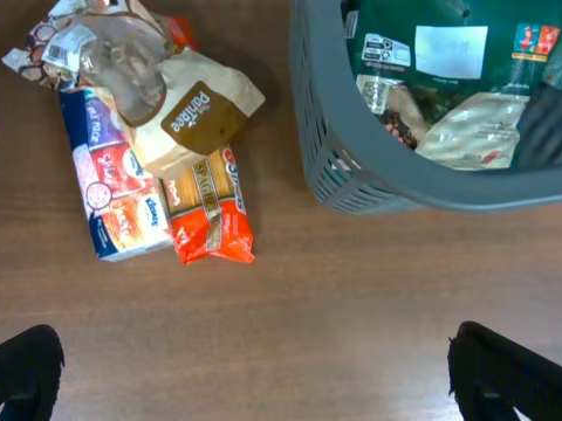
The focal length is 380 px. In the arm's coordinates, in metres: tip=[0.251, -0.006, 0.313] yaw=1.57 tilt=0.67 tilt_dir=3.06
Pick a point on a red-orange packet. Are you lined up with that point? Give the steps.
Red-orange packet: pixel (203, 193)
Spot straight below the gripper: (247, 306)
Error right in the picture ≈ -0.049 m
Error up in the picture ≈ 0.115 m
Picture right, in the arm's axes = (cos(yaw), sin(yaw)) = (cos(1.57), sin(1.57)) = (0.001, 1.000)
Picture up, in the arm's axes = (-sin(yaw), cos(yaw)) = (-1.000, 0.001)
Move = error right × picture right + error up × picture up = -0.049 × (0.001, 1.000) + 0.115 × (-1.000, 0.001) = (-0.115, -0.049) m
Goal = tip + move = (0.251, -0.006) + (-0.115, -0.049) = (0.136, -0.055) m
Distance to move = √((-0.115)² + (-0.049)²) = 0.125 m
Lined up (within 0.02 m)? 0.125 ≥ 0.02, so no
